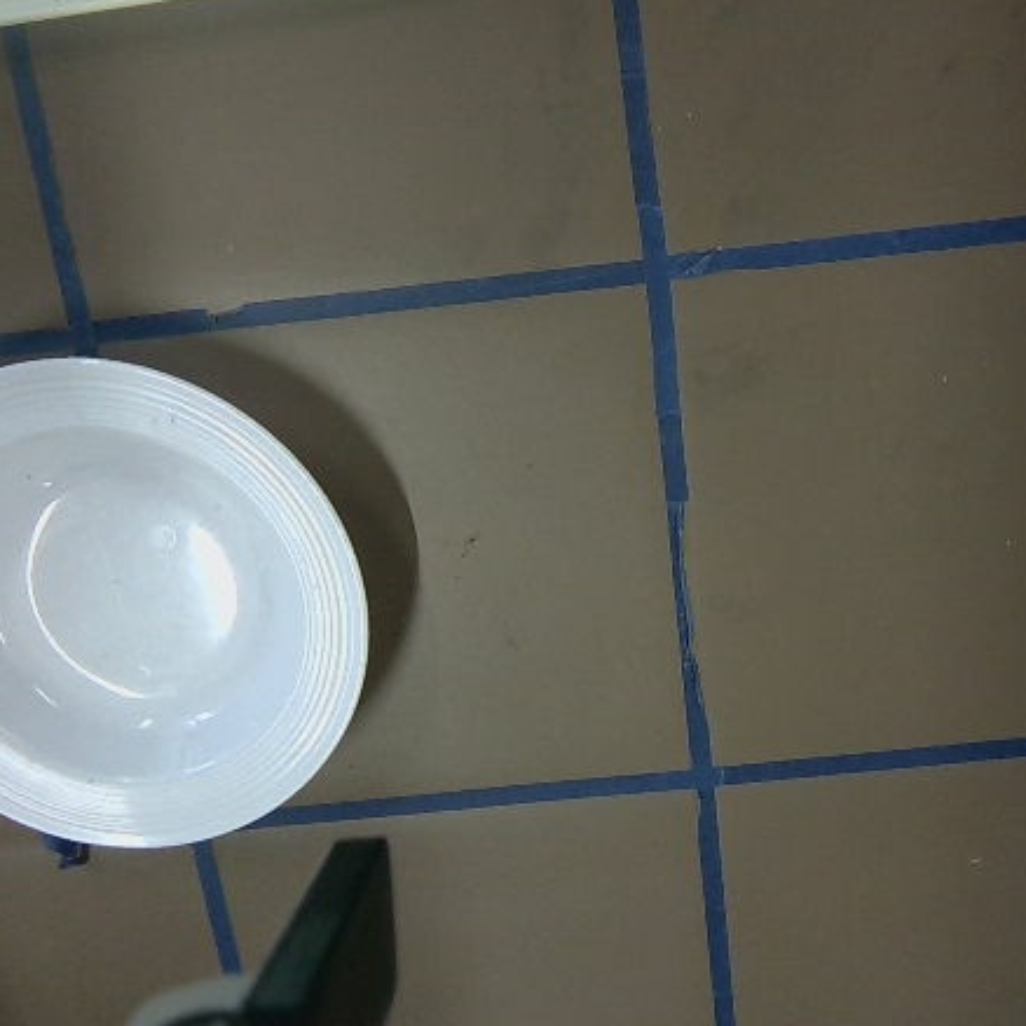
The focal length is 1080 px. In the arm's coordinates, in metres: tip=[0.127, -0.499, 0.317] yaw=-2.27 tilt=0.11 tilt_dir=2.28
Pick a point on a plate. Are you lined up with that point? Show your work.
Plate: at (113, 600)
Going straight down, the gripper lands at: (677, 451)
Gap right in the image: about -0.254 m
Gap up in the image: about -0.063 m
Image right, in the arm's axes = (cos(yaw), sin(yaw)) = (cos(-2.27), sin(-2.27)) = (-0.644, -0.765)
Image up, in the arm's axes = (-sin(yaw), cos(yaw)) = (0.765, -0.644)
Move = gap right * image right + gap up * image up = -0.254 * (-0.644, -0.765) + (-0.063) * (0.765, -0.644) = (0.115, 0.235) m
Target = tip + move = (0.127, -0.499) + (0.115, 0.235) = (0.242, -0.264) m
Distance to move = sqrt(0.115^2 + 0.235^2) = 0.262 m
Lined up (within 0.02 m)? 0.262 >= 0.02, so no
